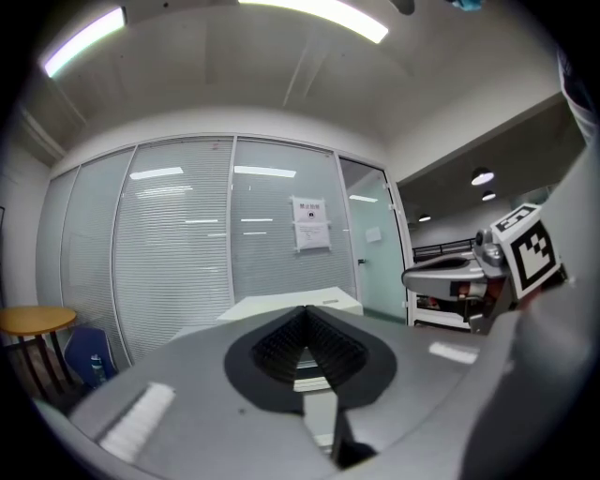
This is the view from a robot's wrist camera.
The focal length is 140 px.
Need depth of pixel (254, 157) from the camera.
4 feet
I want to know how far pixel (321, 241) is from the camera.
4 feet
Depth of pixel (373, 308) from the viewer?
6 feet
